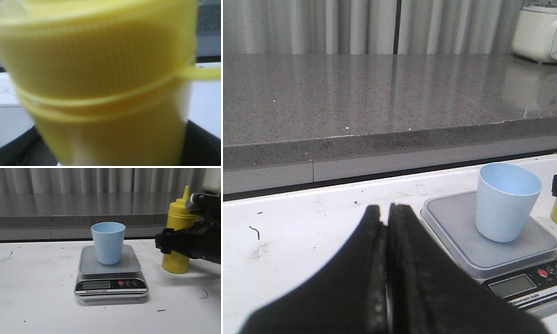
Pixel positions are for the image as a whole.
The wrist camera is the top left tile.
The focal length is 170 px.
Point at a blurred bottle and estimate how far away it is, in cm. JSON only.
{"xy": [103, 69], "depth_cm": 19.6}
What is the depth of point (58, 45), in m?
0.200
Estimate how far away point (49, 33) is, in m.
0.210
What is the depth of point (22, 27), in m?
0.238
